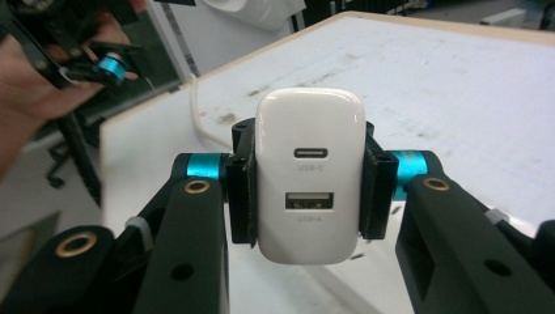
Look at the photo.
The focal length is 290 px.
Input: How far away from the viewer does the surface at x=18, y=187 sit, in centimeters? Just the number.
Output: 172.5
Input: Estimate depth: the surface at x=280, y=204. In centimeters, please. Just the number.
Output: 9.5
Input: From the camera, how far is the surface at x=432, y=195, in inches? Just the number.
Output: 2.8
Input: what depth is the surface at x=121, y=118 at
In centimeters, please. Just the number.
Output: 48.1
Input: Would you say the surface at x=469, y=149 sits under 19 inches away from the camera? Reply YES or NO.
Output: YES
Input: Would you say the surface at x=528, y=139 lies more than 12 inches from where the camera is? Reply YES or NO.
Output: NO
